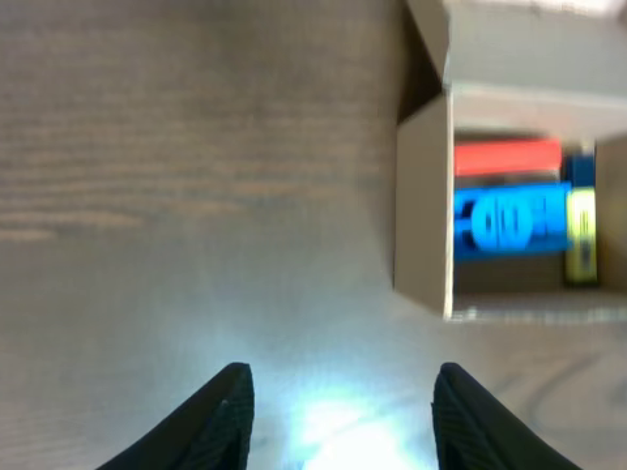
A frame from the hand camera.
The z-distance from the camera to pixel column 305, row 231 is 0.33 m.
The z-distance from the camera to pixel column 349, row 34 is 0.33 m.
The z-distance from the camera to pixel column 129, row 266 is 0.32 m.
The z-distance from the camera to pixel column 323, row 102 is 0.33 m.
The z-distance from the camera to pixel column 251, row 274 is 0.33 m.
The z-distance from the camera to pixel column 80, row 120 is 0.31 m.
